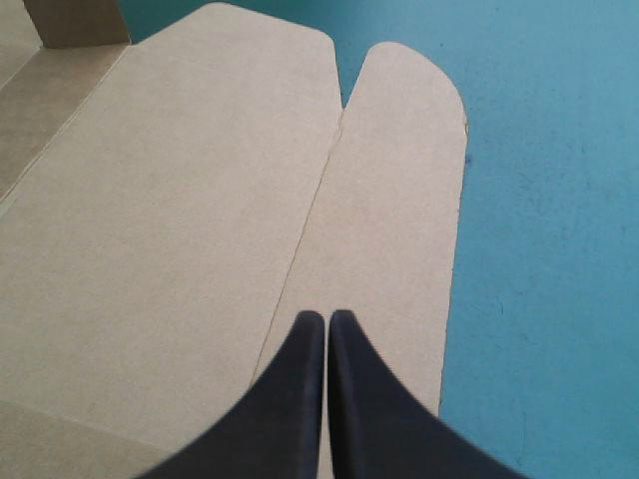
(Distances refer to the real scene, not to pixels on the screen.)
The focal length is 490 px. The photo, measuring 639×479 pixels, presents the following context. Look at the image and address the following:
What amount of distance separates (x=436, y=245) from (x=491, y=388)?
9.2 cm

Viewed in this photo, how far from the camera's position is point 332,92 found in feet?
1.328

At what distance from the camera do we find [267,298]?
0.952 feet

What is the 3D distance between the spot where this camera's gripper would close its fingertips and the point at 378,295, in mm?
178

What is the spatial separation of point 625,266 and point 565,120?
0.137 metres

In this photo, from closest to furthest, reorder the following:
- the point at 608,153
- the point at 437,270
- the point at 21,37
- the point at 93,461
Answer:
the point at 93,461 → the point at 437,270 → the point at 608,153 → the point at 21,37

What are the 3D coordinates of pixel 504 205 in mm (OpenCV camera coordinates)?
(129, -8, 344)

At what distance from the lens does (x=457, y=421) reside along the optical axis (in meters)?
0.255

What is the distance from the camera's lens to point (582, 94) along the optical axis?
42.0cm

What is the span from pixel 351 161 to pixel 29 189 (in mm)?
219

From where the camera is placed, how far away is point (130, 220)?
1.045 ft

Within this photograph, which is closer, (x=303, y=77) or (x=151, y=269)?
(x=151, y=269)

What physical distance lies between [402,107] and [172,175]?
7.40 inches

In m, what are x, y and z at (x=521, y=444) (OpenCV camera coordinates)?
(0.102, 0.115, 0.250)

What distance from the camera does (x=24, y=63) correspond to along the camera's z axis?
413mm

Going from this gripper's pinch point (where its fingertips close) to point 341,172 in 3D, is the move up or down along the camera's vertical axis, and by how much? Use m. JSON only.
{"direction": "up", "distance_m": 0.064}

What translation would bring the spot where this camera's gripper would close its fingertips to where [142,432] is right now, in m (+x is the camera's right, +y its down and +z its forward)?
(-0.088, 0.074, 0.121)

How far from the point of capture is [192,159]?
353 mm

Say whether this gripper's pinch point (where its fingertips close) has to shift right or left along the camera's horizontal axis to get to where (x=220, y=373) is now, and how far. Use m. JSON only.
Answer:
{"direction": "left", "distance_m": 0.054}

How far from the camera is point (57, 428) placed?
242 millimetres

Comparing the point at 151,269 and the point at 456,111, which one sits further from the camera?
the point at 456,111

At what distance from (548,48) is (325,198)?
0.277 meters

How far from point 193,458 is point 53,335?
0.808 feet

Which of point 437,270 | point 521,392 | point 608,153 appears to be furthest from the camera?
point 608,153

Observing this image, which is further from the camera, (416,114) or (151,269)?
(416,114)

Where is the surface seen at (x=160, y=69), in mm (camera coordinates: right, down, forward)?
(-131, -121, 410)

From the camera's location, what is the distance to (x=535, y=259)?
318 millimetres
